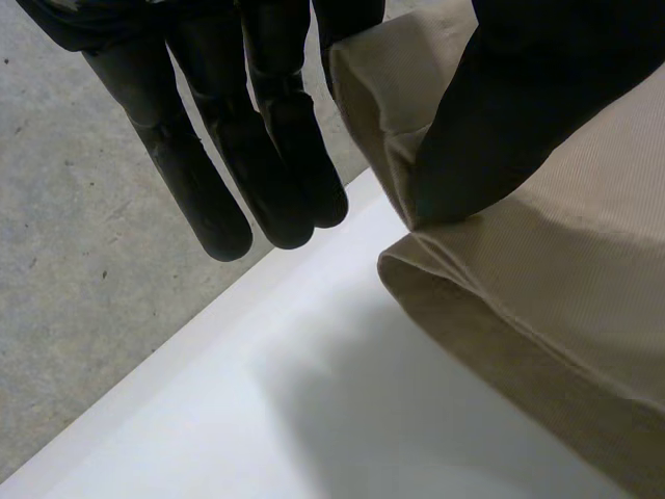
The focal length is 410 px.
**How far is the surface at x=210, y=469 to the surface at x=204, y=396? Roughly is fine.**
8 cm

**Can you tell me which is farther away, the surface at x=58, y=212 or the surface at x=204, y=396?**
The surface at x=58, y=212

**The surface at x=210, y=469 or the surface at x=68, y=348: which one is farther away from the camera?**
The surface at x=68, y=348

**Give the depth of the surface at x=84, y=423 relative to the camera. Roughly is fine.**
40 cm

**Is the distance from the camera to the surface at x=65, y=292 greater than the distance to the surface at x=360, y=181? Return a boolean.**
False

